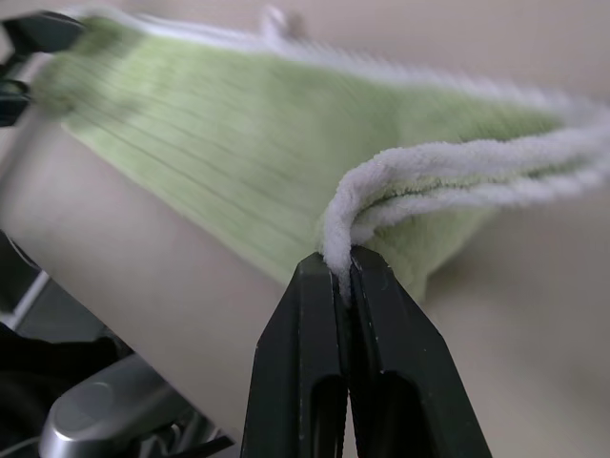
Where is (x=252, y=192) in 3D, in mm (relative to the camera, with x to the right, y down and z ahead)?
(-25, -19, 199)

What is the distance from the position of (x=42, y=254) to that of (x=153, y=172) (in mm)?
131

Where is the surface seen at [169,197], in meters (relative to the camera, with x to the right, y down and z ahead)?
(-0.081, -0.019, 0.233)

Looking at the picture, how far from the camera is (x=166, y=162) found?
0.780 ft

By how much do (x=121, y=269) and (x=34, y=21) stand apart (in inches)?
7.82

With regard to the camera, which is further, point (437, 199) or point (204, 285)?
point (204, 285)

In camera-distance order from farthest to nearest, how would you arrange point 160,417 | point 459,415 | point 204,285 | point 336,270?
1. point 160,417
2. point 204,285
3. point 336,270
4. point 459,415

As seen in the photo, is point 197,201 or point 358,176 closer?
point 358,176

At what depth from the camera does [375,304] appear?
0.067m

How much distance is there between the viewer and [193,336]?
0.201 m

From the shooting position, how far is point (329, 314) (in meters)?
0.066

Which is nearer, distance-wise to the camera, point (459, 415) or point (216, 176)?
point (459, 415)

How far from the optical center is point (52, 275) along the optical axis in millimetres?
277

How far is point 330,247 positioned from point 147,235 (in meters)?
0.186

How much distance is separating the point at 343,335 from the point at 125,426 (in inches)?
17.10

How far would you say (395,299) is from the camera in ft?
0.225

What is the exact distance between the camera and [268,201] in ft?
0.631

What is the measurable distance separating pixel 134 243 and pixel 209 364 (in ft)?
0.319

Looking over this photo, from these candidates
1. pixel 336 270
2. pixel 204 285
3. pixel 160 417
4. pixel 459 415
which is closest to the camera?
pixel 459 415

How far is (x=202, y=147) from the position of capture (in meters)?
0.224

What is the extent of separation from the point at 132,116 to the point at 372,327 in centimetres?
26.0

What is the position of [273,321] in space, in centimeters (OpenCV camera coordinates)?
(-0.5, 1.7, 6.9)

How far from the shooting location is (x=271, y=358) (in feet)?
0.203
